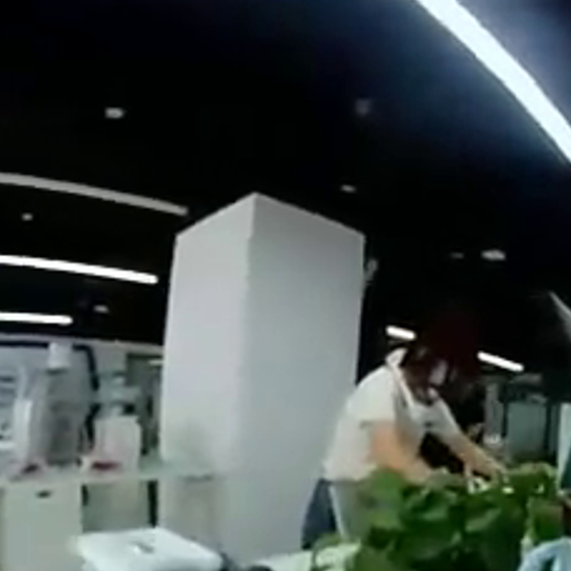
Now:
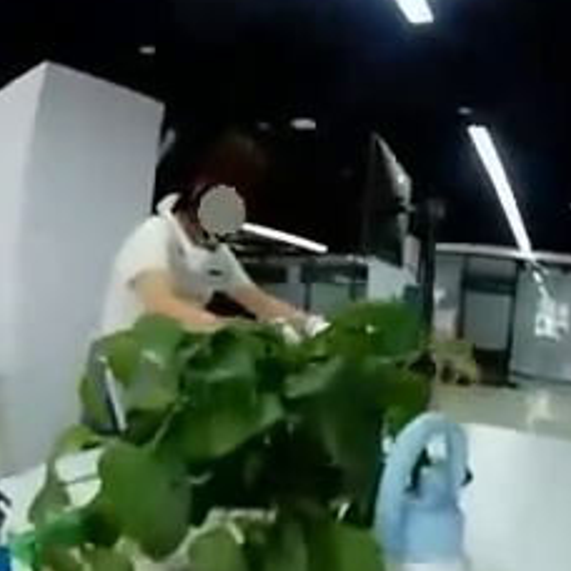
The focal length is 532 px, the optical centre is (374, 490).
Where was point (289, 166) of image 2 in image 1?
[483, 293]
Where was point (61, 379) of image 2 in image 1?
[275, 482]
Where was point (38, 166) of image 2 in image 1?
[255, 290]
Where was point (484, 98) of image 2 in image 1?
out of view
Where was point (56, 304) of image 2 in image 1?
[273, 416]
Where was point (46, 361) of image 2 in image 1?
[262, 466]
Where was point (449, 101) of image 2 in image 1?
out of view
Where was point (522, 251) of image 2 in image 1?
out of view
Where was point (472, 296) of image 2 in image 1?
out of view
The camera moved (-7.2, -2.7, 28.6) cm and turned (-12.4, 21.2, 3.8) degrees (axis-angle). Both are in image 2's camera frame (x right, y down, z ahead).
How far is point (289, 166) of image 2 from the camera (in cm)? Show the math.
Match in image 1: (483, 293)
Lens distortion: too large to triangulate
Depth ≈ 416.7 cm
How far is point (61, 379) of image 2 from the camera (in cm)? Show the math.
Match in image 1: (275, 482)
Lens distortion: too large to triangulate
Depth ≈ 270.2 cm
